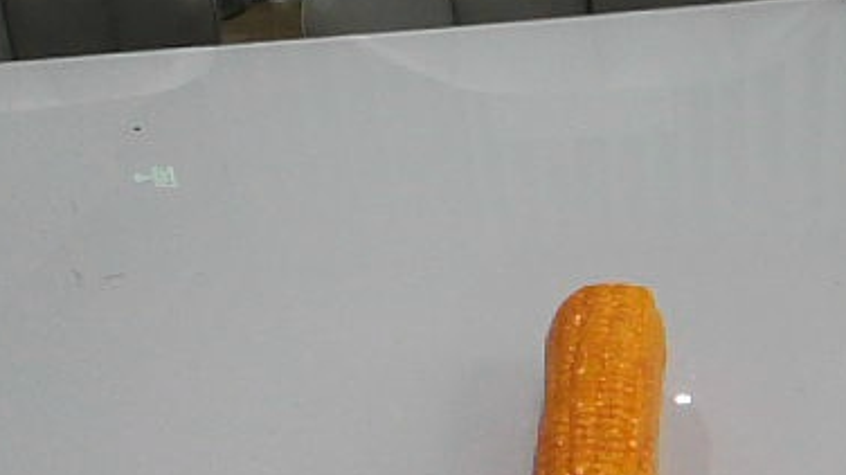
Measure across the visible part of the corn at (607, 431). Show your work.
Physical size ≈ 4.0 cm
Endpoints: (538, 425), (661, 437)
Apparent size = sqrt((661 - 538)^2 + (437 - 425)^2) = 124 px
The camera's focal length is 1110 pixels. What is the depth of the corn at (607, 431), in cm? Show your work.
Depth = focal length * physical size / apparent size = 1110 * 4.0 / 124 = 35.8 cm
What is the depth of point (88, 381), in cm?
47.2
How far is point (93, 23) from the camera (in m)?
1.114
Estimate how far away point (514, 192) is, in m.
0.600
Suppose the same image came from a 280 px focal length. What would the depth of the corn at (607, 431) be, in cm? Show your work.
Depth = focal length * physical size / apparent size = 280 * 4.0 / 124 = 9.0 cm
